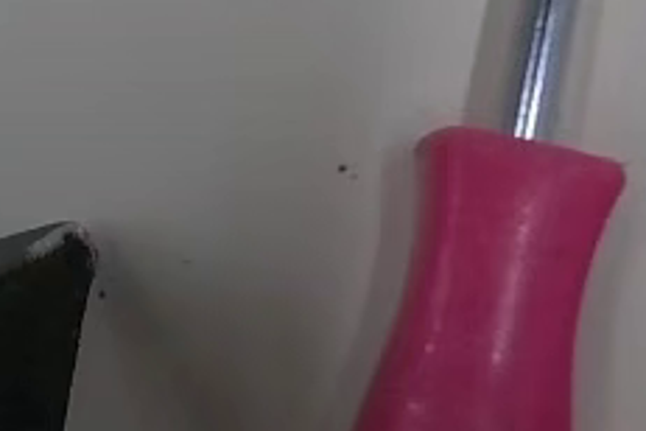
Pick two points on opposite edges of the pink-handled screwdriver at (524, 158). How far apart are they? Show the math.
True size ≈ 1.8 cm
Edge pixels: (425, 139), (623, 177)
Apparent size = √((623 − 425)² + (177 − 139)²) = 202 px
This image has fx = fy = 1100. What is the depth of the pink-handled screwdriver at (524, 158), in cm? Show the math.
Distance from the camera = focal length × true size / apparent size = 1100 × 1.8 / 202 = 9.8 cm
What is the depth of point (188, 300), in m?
0.10
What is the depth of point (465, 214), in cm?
9.4
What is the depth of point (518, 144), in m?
0.10
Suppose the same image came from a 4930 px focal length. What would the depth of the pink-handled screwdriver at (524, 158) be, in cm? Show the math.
Distance from the camera = focal length × true size / apparent size = 4930 × 1.8 / 202 = 43.9 cm
